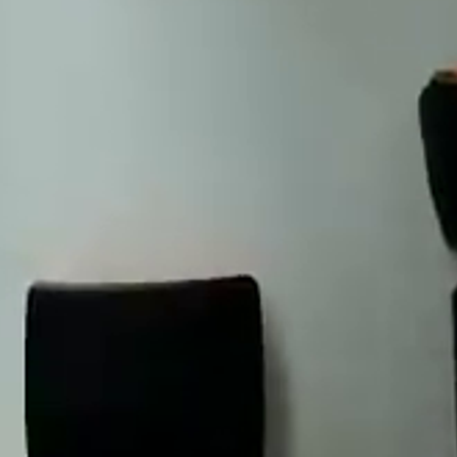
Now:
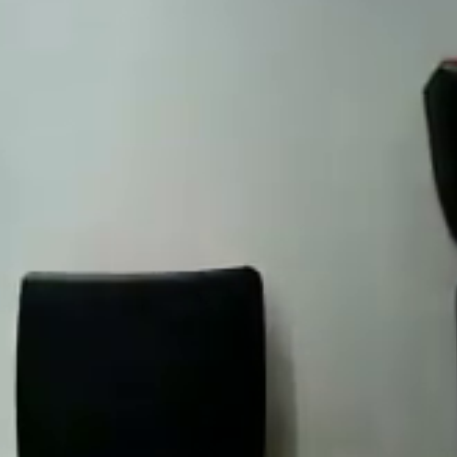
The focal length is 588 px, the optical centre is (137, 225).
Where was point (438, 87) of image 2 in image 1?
[432, 97]
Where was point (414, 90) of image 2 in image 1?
[407, 100]
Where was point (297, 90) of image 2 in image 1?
[292, 98]
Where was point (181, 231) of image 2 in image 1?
[180, 239]
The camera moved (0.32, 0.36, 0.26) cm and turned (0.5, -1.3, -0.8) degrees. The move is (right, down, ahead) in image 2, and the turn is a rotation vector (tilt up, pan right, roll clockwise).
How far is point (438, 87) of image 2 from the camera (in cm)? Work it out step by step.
In image 1: (432, 97)
Lens distortion: too large to triangulate
Depth by eye ≈ 12.9 cm
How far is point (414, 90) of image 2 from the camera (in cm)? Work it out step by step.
In image 1: (407, 100)
Lens distortion: too large to triangulate
Depth by eye ≈ 14.8 cm
